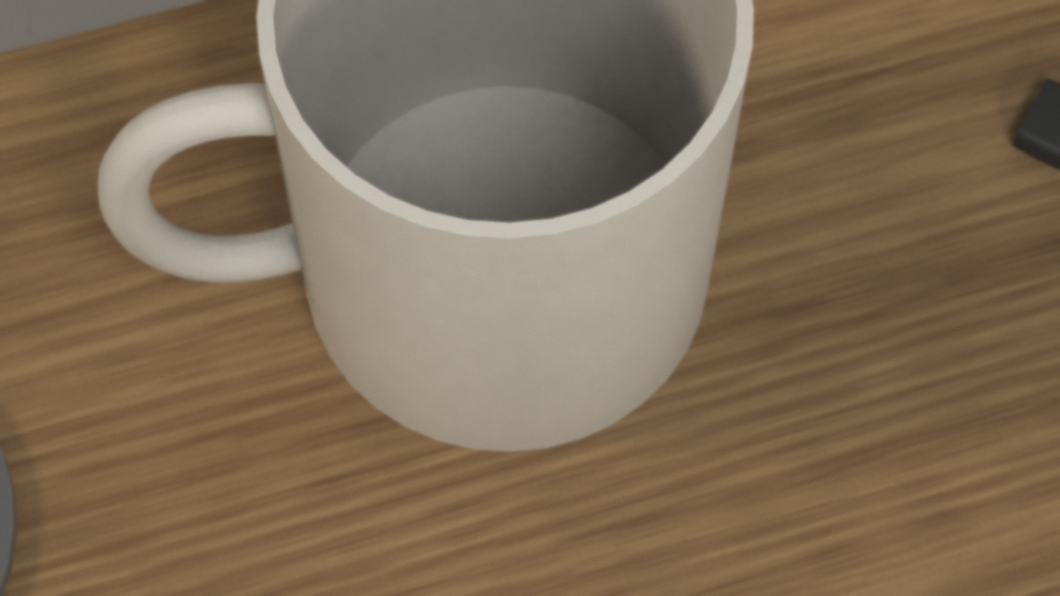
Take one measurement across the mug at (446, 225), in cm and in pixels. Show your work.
Real size ≈ 12.1 cm
Opposite edges: (108, 225), (718, 225)
Apparent size = 718 − 108 = 610 px
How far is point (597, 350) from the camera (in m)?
0.482
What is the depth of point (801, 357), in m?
0.534
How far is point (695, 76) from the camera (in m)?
0.498
